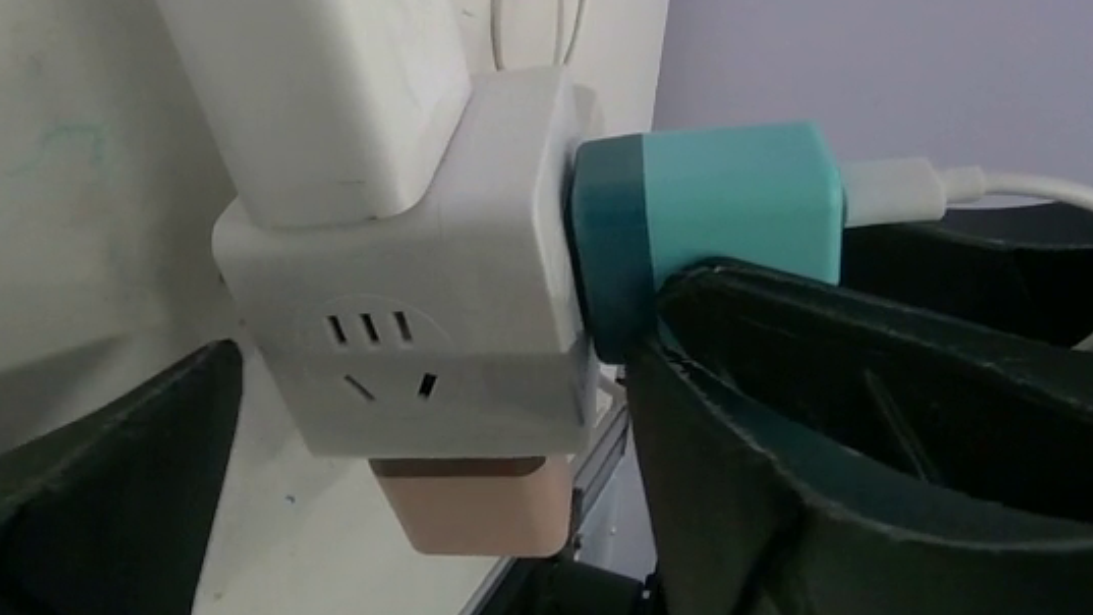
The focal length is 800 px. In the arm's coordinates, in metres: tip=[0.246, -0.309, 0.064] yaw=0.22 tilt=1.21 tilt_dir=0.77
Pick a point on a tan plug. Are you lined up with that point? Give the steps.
Tan plug: at (477, 499)
Going straight down, the gripper lands at: (435, 353)
Error right in the image ≈ 0.014 m
Error up in the image ≈ -0.042 m
Image right, in the arm's axes = (cos(yaw), sin(yaw)) = (cos(0.22), sin(0.22)) = (0.976, 0.218)
Image up, in the arm's axes = (-sin(yaw), cos(yaw)) = (-0.218, 0.976)
Move = error right · image right + error up · image up = 0.014 · (0.976, 0.218) + (-0.042) · (-0.218, 0.976) = (0.023, -0.038) m
New position = tip + move = (0.246, -0.309) + (0.023, -0.038) = (0.269, -0.347) m
Distance to move = √(0.023² + (-0.038)²) = 0.044 m
Lined up (within 0.02 m)? 0.044 ≥ 0.02, so no
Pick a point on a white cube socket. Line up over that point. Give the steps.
White cube socket: at (408, 318)
Going straight down, the gripper lands at: (435, 353)
Error right in the image ≈ -0.012 m
Error up in the image ≈ 0.013 m
Image right, in the arm's axes = (cos(yaw), sin(yaw)) = (cos(0.22), sin(0.22)) = (0.976, 0.218)
Image up, in the arm's axes = (-sin(yaw), cos(yaw)) = (-0.218, 0.976)
Move = error right · image right + error up · image up = -0.012 · (0.976, 0.218) + 0.013 · (-0.218, 0.976) = (-0.015, 0.010) m
New position = tip + move = (0.246, -0.309) + (-0.015, 0.010) = (0.231, -0.299) m
Distance to move = √((-0.015)² + 0.010²) = 0.018 m
Lined up before moving (within 0.02 m)? 0.018 < 0.02, so yes
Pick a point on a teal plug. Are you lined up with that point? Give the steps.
Teal plug: at (711, 227)
Going straight down, the gripper lands at: (435, 353)
Error right in the image ≈ 0.011 m
Error up in the image ≈ 0.028 m
Image right, in the arm's axes = (cos(yaw), sin(yaw)) = (cos(0.22), sin(0.22)) = (0.976, 0.218)
Image up, in the arm's axes = (-sin(yaw), cos(yaw)) = (-0.218, 0.976)
Move = error right · image right + error up · image up = 0.011 · (0.976, 0.218) + 0.028 · (-0.218, 0.976) = (0.005, 0.030) m
New position = tip + move = (0.246, -0.309) + (0.005, 0.030) = (0.251, -0.279) m
Distance to move = √(0.005² + 0.030²) = 0.030 m
Lined up (within 0.02 m)? 0.030 ≥ 0.02, so no
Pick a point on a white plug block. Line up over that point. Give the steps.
White plug block: at (304, 15)
Going straight down, the gripper lands at: (435, 353)
Error right in the image ≈ -0.027 m
Error up in the image ≈ 0.062 m
Image right, in the arm's axes = (cos(yaw), sin(yaw)) = (cos(0.22), sin(0.22)) = (0.976, 0.218)
Image up, in the arm's axes = (-sin(yaw), cos(yaw)) = (-0.218, 0.976)
Move = error right · image right + error up · image up = -0.027 · (0.976, 0.218) + 0.062 · (-0.218, 0.976) = (-0.040, 0.055) m
New position = tip + move = (0.246, -0.309) + (-0.040, 0.055) = (0.206, -0.254) m
Distance to move = √((-0.040)² + 0.055²) = 0.068 m
Lined up before moving (within 0.02 m)? 0.068 ≥ 0.02, so no
